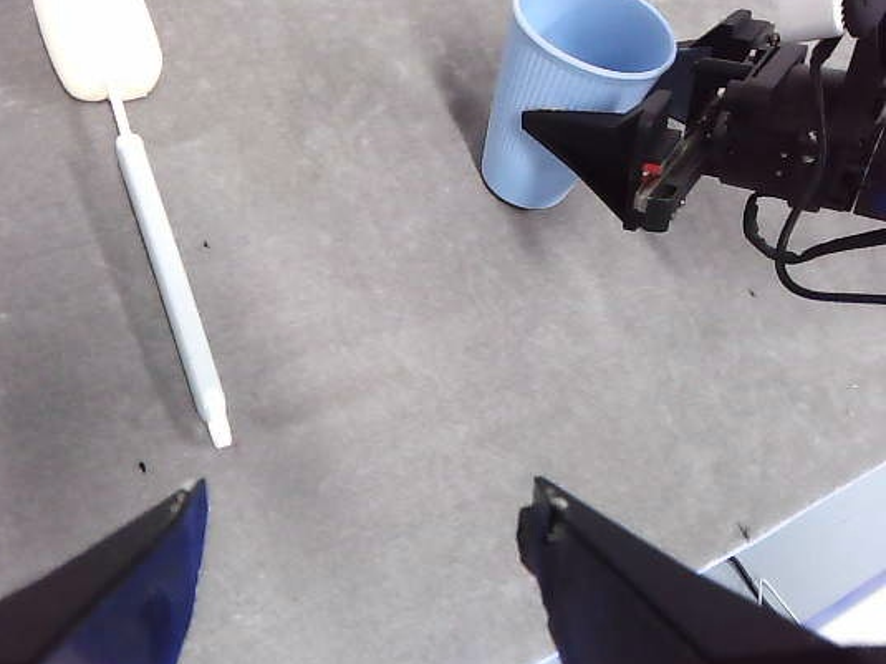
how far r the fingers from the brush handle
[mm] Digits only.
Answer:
249
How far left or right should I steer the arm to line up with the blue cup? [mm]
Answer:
right: 120
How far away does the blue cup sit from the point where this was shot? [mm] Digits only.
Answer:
408
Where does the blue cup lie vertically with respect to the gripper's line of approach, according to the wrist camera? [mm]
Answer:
up: 85
